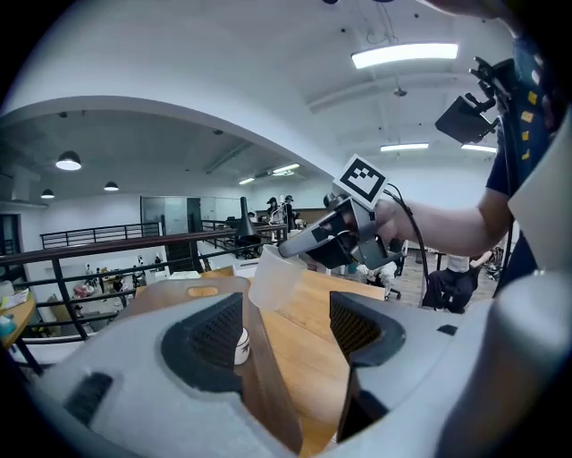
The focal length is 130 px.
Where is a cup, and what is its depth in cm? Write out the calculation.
Location: (277, 275)
Edge pixels: (256, 271), (293, 289)
Span in pixels = sqrt((293 - 256)^2 + (289 - 271)^2) = 41 px
Physical span ≈ 6.1 cm
Distance from the camera = focal length * physical span / span in pixels = 130 * 6.1 / 41 = 19.3 cm
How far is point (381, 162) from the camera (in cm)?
374.5
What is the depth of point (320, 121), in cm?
267.2
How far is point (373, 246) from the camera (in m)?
0.169
